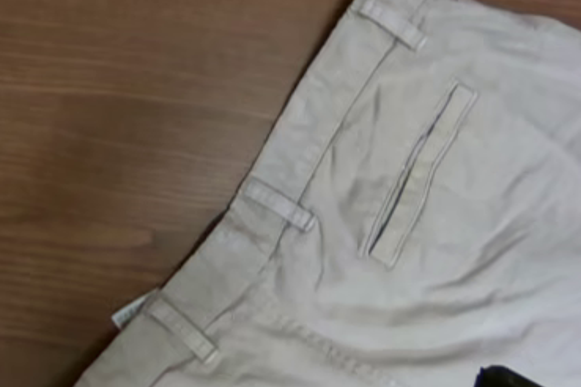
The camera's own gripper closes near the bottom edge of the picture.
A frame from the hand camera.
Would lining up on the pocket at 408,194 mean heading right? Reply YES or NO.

YES.

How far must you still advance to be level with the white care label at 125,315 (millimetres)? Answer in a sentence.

Along the tool axis, the white care label at 125,315 sits beyond the tool tip by 202 millimetres.

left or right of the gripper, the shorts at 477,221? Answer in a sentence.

From the hand's current position, the shorts at 477,221 is to the right.

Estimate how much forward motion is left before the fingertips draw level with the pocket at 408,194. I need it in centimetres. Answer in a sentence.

In the gripper's forward direction, the gap from the tips to the pocket at 408,194 measures 25.8 centimetres.

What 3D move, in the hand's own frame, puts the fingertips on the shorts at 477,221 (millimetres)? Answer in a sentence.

The hand-frame displacement from the fingertips to the shorts at 477,221 is 176 millimetres to the right, 100 millimetres down and 254 millimetres forward.

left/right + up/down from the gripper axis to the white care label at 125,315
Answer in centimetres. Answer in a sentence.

To line the gripper up with the white care label at 125,315 in its own frame, it should move 7.2 centimetres to the left and 14.4 centimetres down.

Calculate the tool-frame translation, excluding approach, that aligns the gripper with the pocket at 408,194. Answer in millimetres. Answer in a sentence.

The sideways and vertical offset from the gripper's axis to the pocket at 408,194 is 124 millimetres to the right and 81 millimetres down.

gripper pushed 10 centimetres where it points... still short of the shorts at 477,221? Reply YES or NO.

YES.

